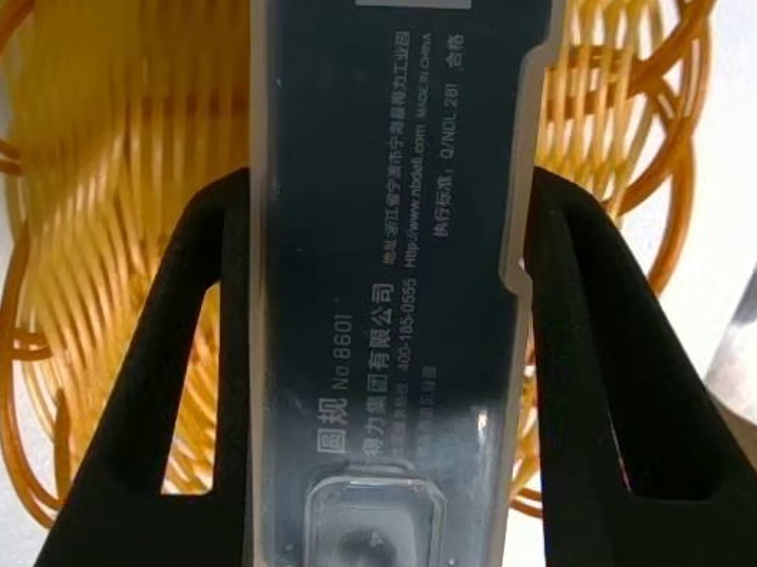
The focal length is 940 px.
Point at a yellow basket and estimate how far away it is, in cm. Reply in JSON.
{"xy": [92, 81], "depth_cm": 15.7}
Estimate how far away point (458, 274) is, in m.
0.111
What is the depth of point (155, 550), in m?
0.072
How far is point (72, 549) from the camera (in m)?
0.072
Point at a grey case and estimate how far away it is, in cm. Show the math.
Location: (400, 154)
Edges: (252, 185), (531, 188)
Size in the image = √((531 - 252)² + (188 - 185)²) = 279 px
Real size ≈ 3.2 cm
Depth = focal length · real size / size in the image = 940 · 3.2 / 279 = 10.8 cm
